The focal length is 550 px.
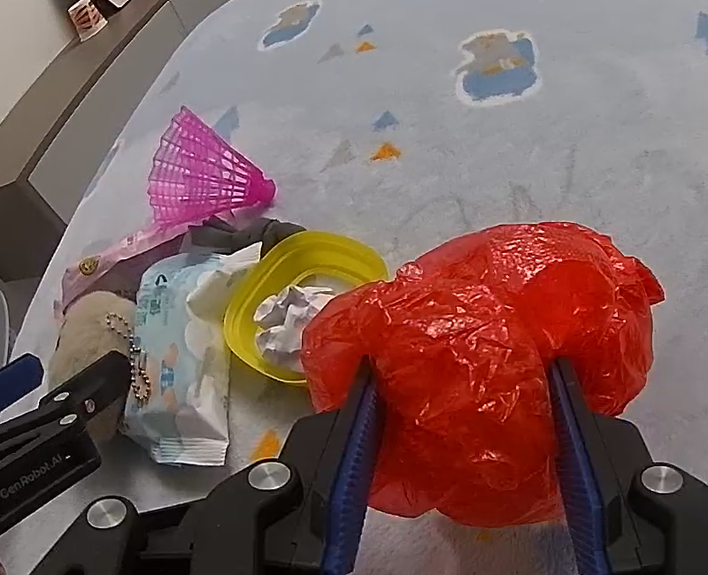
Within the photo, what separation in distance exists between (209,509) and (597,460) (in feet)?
0.200

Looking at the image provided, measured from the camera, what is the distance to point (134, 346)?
23.8cm

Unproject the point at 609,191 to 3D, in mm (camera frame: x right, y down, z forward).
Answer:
(117, -44, 229)

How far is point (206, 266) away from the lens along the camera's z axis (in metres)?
0.249

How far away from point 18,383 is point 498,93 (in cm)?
31.8

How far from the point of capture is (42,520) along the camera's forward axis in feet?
0.800

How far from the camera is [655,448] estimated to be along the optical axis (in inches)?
6.33

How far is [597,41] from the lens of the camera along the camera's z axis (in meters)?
0.297

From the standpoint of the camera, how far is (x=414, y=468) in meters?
0.113

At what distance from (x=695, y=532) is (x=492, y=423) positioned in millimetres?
49

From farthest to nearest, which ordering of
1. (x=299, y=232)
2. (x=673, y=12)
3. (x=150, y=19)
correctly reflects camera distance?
(x=150, y=19), (x=673, y=12), (x=299, y=232)

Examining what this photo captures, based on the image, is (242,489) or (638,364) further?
(638,364)

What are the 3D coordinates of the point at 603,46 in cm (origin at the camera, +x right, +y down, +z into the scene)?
(15.3, -15.3, 29.3)

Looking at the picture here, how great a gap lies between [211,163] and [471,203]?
134 mm

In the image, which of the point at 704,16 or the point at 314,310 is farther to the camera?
the point at 704,16

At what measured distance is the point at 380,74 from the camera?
1.163 feet

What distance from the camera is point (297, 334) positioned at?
21.3 cm

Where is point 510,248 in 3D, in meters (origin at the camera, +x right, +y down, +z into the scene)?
(0.040, -0.010, 0.135)

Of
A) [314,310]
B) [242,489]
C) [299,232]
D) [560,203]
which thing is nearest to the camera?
[242,489]

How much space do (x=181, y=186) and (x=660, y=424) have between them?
25.1cm

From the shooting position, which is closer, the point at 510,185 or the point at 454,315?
the point at 454,315

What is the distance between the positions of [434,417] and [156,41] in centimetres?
108.2

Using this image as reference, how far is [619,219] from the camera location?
219mm
